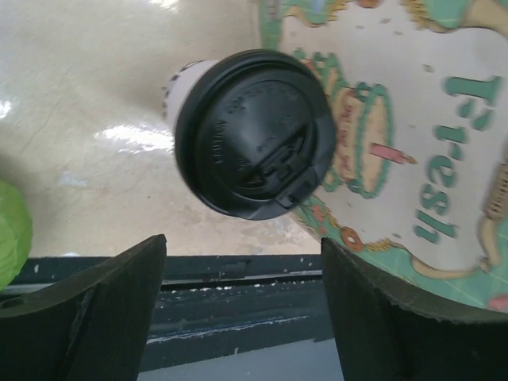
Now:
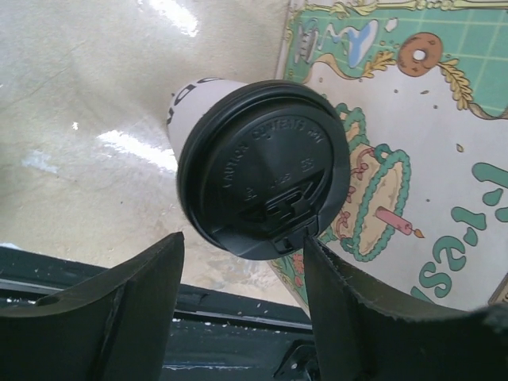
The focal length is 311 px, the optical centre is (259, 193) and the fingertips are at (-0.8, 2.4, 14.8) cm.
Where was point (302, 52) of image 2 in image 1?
[270, 11]
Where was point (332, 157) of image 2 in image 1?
[311, 109]
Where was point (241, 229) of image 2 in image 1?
[245, 196]
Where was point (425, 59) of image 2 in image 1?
out of view
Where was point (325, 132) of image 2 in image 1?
[296, 88]
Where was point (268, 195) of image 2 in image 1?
[260, 160]
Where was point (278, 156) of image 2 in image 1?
[258, 123]
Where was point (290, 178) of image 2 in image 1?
[276, 140]
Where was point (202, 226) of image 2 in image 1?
[212, 202]
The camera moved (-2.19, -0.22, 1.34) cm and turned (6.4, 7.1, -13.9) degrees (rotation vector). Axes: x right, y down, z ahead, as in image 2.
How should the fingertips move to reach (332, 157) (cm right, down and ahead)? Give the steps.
Same point in image 1: (311, 109)
Lens distortion: small
With the camera's turn undone = (311, 109) rotated by (-6.4, -7.1, 13.9) degrees = (285, 156)
Parallax in x = 285 - 332 = -47 px
Pixels from centre = 285 - 259 = 26 px
Depth = (focal length · move right - pixels from centre · move ahead) / parallax = (311 · (-2.19) - 26 · 1.34) / (-47) = (-681.09 - 34.84) / (-47) = -715.93 / (-47) = 15.2 cm
Right of the camera = (x - centre x) · depth / focal length = (332 - 259) · 15.2 / 311 = 3.6 cm
Down from the camera = (y - centre y) · depth / focal length = (157 - 193) · 15.2 / 311 = -1.8 cm
From the fingertips = (right, down, depth) - fingertips = (3.6, -1.8, 15.2) - (-0.8, 2.4, 14.8) = (4.4, -4.2, 0.4) cm
Between the fingers? no
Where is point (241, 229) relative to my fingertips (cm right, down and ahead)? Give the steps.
Same point in image 1: (245, 196)
Lens distortion: small
With the camera's turn undone = (245, 196) rotated by (-6.4, -7.1, 13.9) degrees = (202, 223)
Parallax in x = 202 - 241 = -39 px
Pixels from centre = 202 - 259 = -57 px
Depth = (focal length · move right - pixels from centre · move ahead) / parallax = (311 · (-2.19) - (-57) · 1.34) / (-39) = (-681.09 - (-76.38)) / (-39) = -604.71 / (-39) = 15.5 cm
Right of the camera = (x - centre x) · depth / focal length = (241 - 259) · 15.5 / 311 = -0.9 cm
Down from the camera = (y - centre y) · depth / focal length = (229 - 193) · 15.5 / 311 = 1.8 cm
From the fingertips = (right, down, depth) - fingertips = (-0.9, 1.8, 15.5) - (-0.8, 2.4, 14.8) = (-0.1, -0.6, 0.7) cm
Between the fingers? maybe
